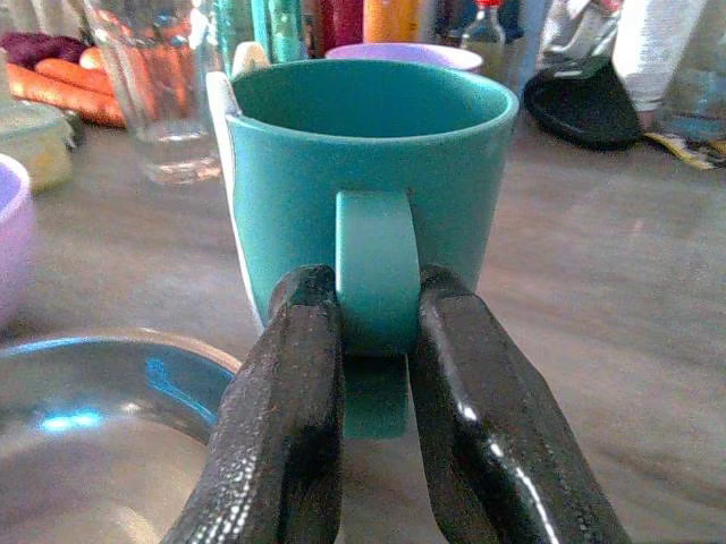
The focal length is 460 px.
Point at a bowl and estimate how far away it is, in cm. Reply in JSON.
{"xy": [16, 201], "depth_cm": 16.8}
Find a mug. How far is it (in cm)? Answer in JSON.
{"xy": [364, 164], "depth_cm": 9.0}
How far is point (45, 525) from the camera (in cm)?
13.0
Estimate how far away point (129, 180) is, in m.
0.341
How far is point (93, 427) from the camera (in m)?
0.154
